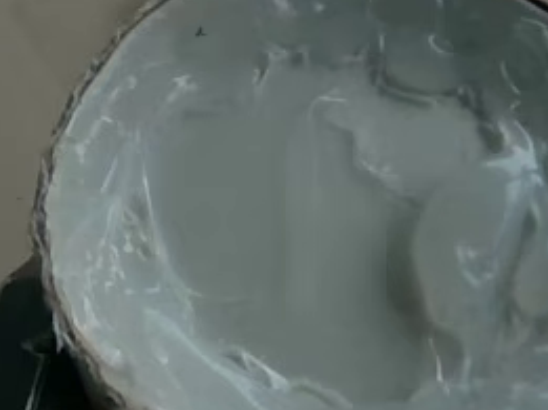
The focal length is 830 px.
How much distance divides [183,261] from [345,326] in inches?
0.55

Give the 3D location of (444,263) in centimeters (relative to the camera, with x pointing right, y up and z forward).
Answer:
(1.3, -0.5, 6.6)

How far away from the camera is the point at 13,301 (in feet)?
0.24

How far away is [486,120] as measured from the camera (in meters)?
0.07

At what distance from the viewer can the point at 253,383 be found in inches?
2.53

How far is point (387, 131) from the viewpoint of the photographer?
70 mm

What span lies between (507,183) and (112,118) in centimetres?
3.3

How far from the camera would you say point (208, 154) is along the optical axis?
70 mm

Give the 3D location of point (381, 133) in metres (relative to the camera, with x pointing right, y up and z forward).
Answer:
(0.009, 0.006, 0.070)

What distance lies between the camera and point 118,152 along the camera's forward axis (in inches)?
2.72

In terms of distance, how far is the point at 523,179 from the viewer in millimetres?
66

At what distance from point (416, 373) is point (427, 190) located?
0.01m

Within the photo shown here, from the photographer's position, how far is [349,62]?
0.07 metres

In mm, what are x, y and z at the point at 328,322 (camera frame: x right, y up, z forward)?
(4, -9, 66)

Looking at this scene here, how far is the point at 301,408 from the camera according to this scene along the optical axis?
6.3 cm
